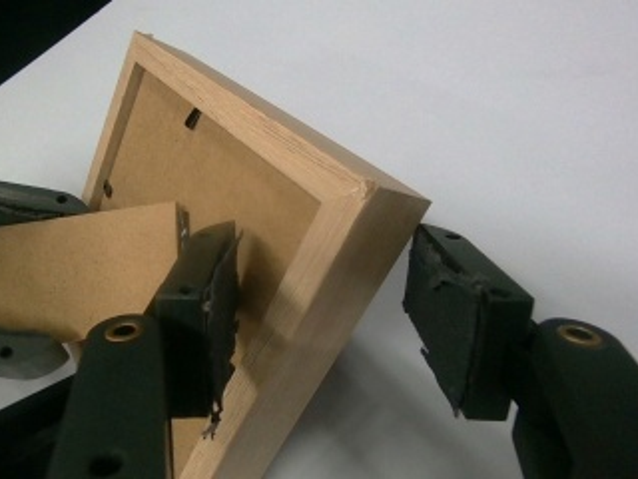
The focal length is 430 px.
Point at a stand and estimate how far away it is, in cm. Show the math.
Location: (64, 264)
Edge pixels: (51, 221), (70, 339)
Size in the image = √((70 − 51)² + (339 − 221)²) = 120 px
True size ≈ 3.6 cm
Distance = focal length × true size ÷ size in the image = 430 × 3.6 ÷ 120 = 12.9 cm
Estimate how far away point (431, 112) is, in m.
0.208
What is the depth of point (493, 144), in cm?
18.5
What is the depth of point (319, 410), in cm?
14.8
